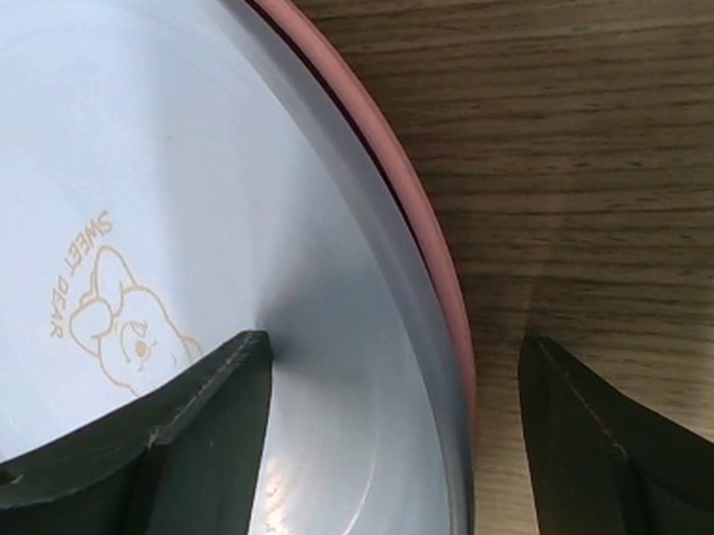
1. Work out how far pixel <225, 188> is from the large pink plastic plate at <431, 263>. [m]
0.054 m
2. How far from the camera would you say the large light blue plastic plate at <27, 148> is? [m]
0.175 m
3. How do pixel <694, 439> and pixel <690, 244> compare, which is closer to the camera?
pixel <694, 439>
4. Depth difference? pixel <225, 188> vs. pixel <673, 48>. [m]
0.038 m
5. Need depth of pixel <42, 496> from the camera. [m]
0.067 m
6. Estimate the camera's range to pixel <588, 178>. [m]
0.131 m
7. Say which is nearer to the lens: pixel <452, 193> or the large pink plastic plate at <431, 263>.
the large pink plastic plate at <431, 263>
